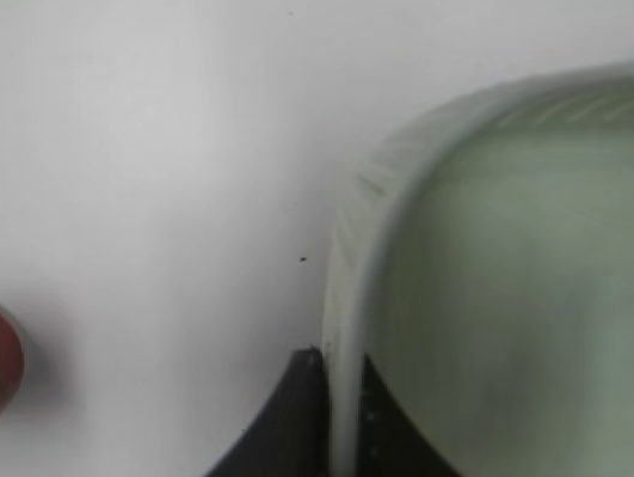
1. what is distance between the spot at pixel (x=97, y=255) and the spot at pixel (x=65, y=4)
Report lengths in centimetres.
approx. 9.4 cm
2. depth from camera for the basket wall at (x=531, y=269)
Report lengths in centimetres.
approx. 18.9 cm
